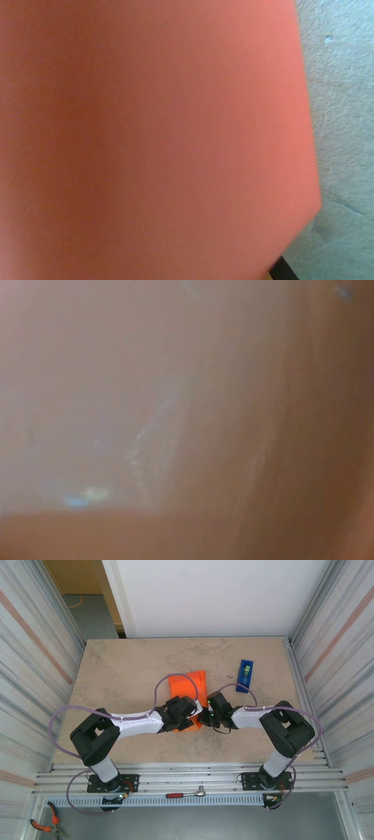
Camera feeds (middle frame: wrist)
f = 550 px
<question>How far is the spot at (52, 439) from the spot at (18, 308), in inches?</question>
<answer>About 0.9 in.</answer>
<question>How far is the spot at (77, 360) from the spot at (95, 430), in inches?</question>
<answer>About 0.5 in.</answer>
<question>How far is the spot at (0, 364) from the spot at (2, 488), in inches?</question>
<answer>About 0.8 in.</answer>
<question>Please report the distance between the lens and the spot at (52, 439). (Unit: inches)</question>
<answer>About 3.5 in.</answer>
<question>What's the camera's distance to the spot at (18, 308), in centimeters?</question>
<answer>About 9.0 cm.</answer>
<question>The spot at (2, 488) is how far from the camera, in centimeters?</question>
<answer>About 9.6 cm.</answer>
